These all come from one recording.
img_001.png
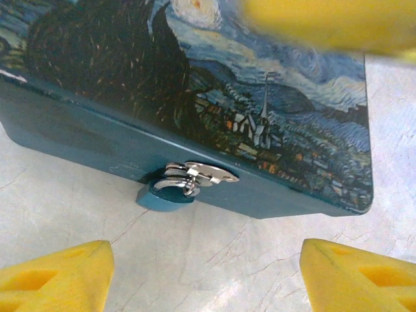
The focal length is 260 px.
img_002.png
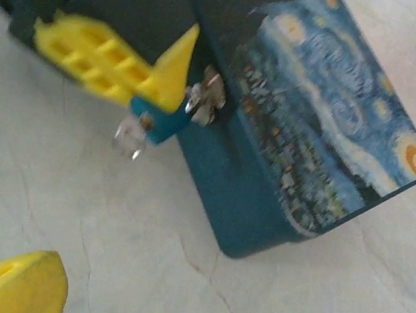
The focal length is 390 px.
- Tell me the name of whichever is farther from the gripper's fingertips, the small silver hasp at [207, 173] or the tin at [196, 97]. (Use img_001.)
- The tin.
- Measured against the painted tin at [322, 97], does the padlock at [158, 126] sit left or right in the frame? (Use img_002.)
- Left.
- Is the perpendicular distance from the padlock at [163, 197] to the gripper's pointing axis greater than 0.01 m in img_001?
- Yes.
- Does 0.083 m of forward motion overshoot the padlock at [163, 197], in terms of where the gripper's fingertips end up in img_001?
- Yes.
